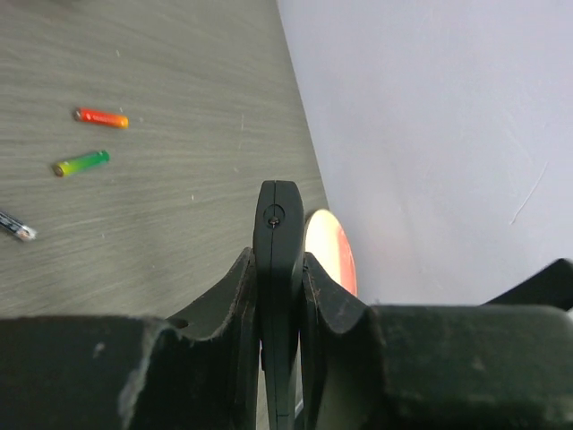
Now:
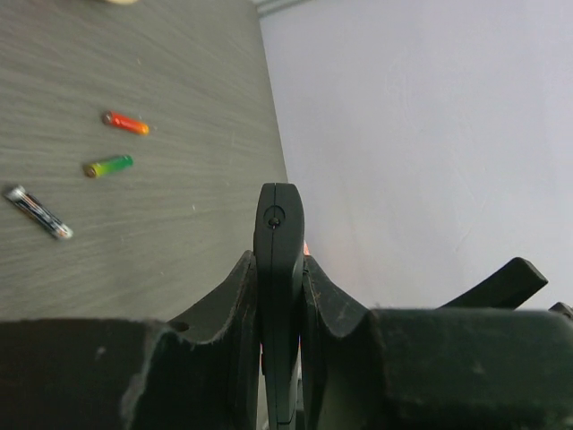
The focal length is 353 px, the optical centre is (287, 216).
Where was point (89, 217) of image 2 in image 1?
[62, 216]
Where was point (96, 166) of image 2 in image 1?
[63, 164]
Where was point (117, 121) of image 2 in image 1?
[89, 117]
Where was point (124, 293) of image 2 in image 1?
[106, 289]
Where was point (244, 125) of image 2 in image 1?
[257, 107]
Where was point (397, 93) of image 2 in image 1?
[431, 50]
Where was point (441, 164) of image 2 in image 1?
[488, 125]
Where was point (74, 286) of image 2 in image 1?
[46, 285]
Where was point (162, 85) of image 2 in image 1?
[148, 75]
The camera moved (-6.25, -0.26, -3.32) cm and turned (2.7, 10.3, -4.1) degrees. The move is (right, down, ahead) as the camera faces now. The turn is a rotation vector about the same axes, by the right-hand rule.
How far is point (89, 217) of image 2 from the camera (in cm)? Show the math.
In image 1: (62, 216)
Lens distortion: small
Corrected for the turn = (62, 216) rotated by (-2.7, -10.3, 4.1) degrees = (-40, 213)
Shift in x = -40 − 89 = -129 px
Pixels from centre = -40 − 287 = -327 px
Depth = (focal length × move right − pixels from centre × move ahead) ÷ shift = (353 × (-6.25) − (-327) × (-3.32)) ÷ (-129) = (-2206.25 − 1085.64) ÷ (-129) = -3291.89 ÷ (-129) = 25.5 cm
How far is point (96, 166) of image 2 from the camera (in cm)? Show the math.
In image 1: (63, 164)
Lens distortion: small
Corrected for the turn = (63, 164) rotated by (-2.7, -10.3, 4.1) degrees = (-32, 154)
Shift in x = -32 − 96 = -128 px
Pixels from centre = -32 − 287 = -319 px
Depth = (focal length × move right − pixels from centre × move ahead) ÷ shift = (353 × (-6.25) − (-319) × (-3.32)) ÷ (-128) = (-2206.25 − 1059.08) ÷ (-128) = -3265.33 ÷ (-128) = 25.5 cm
